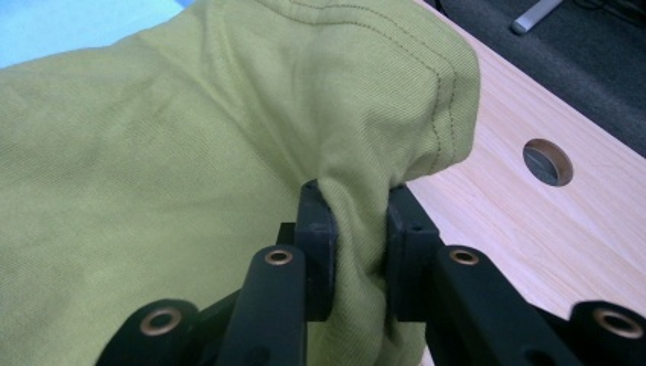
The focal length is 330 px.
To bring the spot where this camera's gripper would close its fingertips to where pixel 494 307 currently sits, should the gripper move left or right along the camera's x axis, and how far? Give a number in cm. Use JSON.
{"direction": "right", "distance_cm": 2.0}

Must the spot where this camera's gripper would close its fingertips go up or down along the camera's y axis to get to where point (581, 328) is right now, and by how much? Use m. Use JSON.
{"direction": "down", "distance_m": 0.018}

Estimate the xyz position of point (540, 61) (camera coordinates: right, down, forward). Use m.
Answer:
(0.891, -0.495, 1.345)

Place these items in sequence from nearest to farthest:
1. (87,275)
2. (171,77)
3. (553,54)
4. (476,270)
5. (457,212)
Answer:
(476,270) → (87,275) → (171,77) → (457,212) → (553,54)

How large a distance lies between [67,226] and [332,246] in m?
0.16

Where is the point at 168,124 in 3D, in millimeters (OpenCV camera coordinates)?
(-82, -31, 176)

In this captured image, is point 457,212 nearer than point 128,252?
No

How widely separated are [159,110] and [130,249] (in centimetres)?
7.3

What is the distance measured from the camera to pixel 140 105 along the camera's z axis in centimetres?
17.5

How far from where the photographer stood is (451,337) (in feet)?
0.21

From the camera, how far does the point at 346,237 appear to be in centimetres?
7.9

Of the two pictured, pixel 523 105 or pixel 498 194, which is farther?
pixel 523 105

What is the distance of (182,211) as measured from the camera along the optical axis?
6.86 inches

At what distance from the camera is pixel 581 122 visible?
1.080ft

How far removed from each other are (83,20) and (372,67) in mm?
308

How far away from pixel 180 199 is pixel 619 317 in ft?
0.57

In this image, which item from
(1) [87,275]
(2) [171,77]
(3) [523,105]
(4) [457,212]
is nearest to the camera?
(1) [87,275]

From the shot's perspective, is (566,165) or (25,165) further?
(566,165)

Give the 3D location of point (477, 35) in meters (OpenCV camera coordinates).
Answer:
(0.638, -0.604, 1.354)

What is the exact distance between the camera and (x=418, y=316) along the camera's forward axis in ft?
0.25

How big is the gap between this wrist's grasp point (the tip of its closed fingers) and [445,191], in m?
0.18

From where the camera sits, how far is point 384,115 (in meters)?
0.09

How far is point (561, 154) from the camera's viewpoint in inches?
12.15

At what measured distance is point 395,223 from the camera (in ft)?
0.26

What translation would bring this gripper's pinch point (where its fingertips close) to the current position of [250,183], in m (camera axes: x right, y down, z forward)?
(-0.047, -0.006, 0.065)

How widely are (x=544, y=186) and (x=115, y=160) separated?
0.32m

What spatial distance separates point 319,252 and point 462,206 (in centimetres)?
21.9
